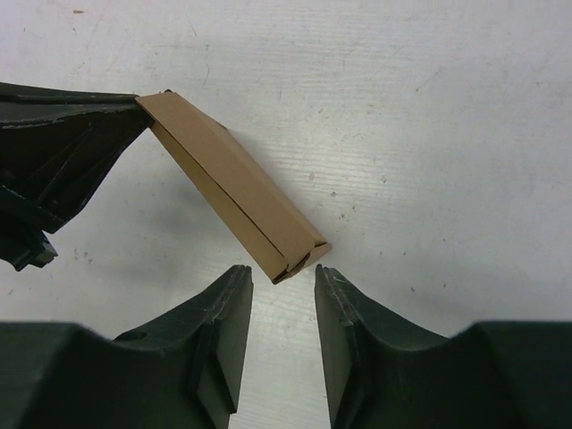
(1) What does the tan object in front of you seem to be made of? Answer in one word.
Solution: Cardboard
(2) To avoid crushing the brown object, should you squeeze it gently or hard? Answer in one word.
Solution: Gently
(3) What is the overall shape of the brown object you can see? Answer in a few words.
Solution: Long, thin and rectangular
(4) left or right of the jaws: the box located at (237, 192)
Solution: left
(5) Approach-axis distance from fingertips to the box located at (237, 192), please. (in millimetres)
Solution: 46 millimeters
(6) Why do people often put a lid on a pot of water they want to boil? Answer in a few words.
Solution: To heat it faster
